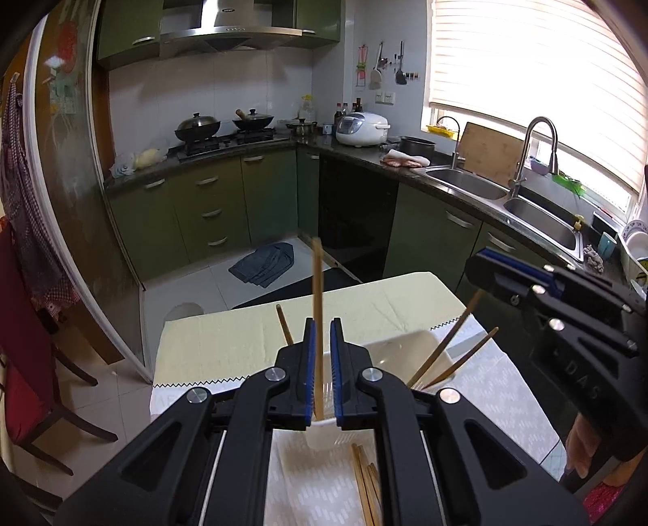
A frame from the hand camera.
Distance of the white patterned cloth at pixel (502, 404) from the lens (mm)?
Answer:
281 millimeters.
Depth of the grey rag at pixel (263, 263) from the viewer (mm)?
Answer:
1762 millimeters.
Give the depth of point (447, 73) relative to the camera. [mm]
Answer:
1016 millimeters.
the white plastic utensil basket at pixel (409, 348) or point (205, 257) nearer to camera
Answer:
The white plastic utensil basket at pixel (409, 348).
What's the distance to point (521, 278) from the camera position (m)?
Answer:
0.096 meters.
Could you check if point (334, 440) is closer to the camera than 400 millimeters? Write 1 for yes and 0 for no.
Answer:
1
